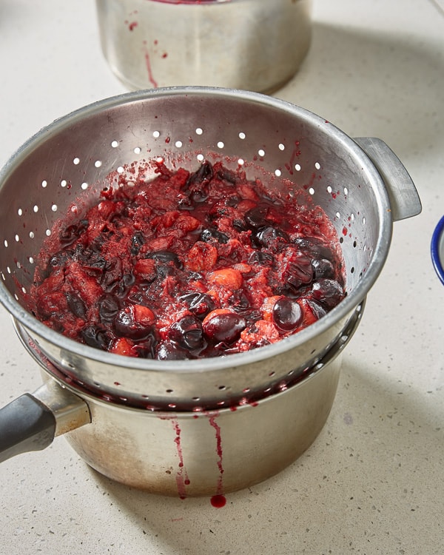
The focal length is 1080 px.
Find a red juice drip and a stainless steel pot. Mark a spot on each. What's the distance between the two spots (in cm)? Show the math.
Red juice drip: pixel (217, 449), depth ≈ 67.8 cm
Stainless steel pot: pixel (177, 434), depth ≈ 66.2 cm
Gap across the image ≈ 2.7 cm
Depth gap = 67.8 - 66.2 = 1.6 cm
Total distance = √(gap across the image² + depth gap²) = √(2.7² + 1.6²) = 3.1 cm
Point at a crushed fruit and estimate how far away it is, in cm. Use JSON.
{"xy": [190, 268], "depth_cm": 78.7}
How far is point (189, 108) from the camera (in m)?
0.787
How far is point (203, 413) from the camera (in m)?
0.641
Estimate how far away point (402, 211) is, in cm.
68.6
